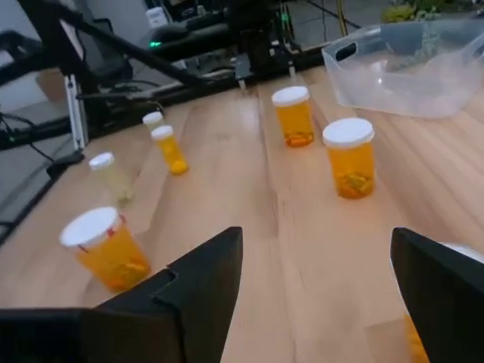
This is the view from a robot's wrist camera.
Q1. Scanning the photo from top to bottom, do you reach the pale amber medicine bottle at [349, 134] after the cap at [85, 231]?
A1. No.

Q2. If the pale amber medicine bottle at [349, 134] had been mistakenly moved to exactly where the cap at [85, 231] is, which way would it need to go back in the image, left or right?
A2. Right.

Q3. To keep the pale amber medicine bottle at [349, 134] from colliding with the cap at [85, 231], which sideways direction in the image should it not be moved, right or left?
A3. Left.

